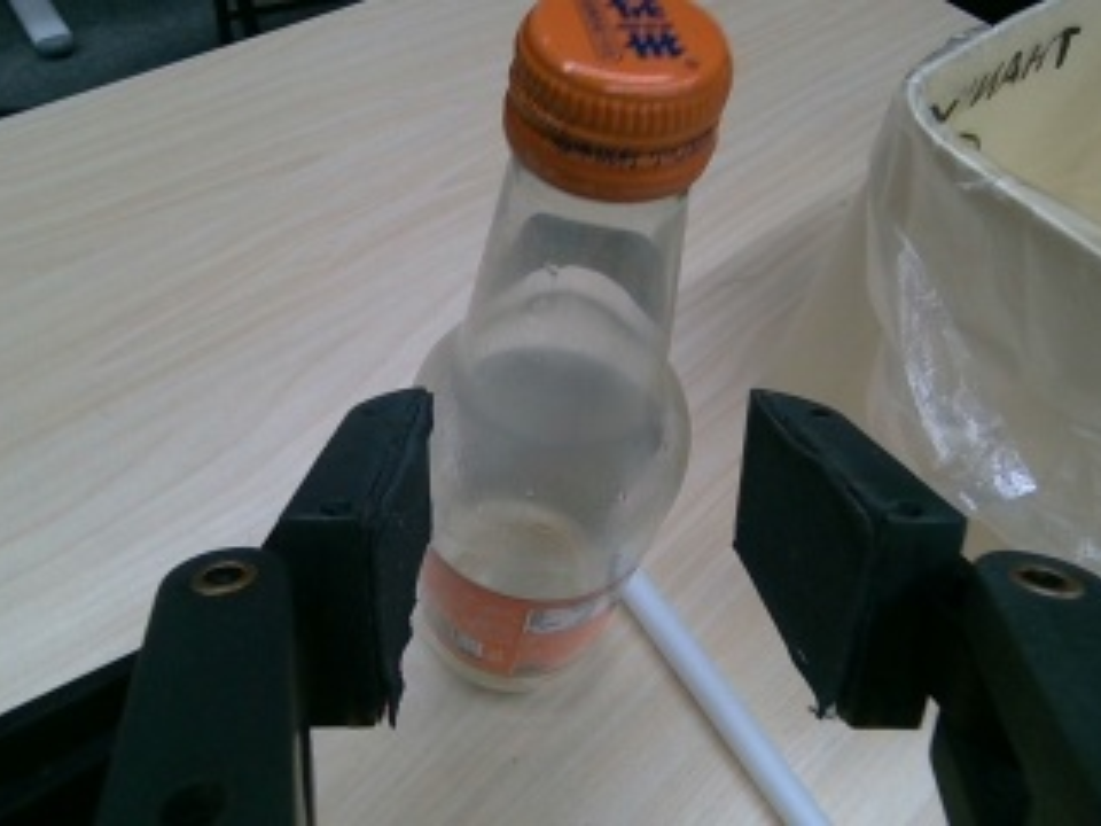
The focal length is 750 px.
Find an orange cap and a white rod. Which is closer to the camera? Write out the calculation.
Orange cap: pixel (621, 67), depth ≈ 8.6 cm
White rod: pixel (751, 748), depth ≈ 23.9 cm
Depths: 8.6 < 23.9
Answer: orange cap
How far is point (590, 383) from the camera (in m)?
0.129
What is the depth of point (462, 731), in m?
0.238
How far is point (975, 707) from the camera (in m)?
0.069
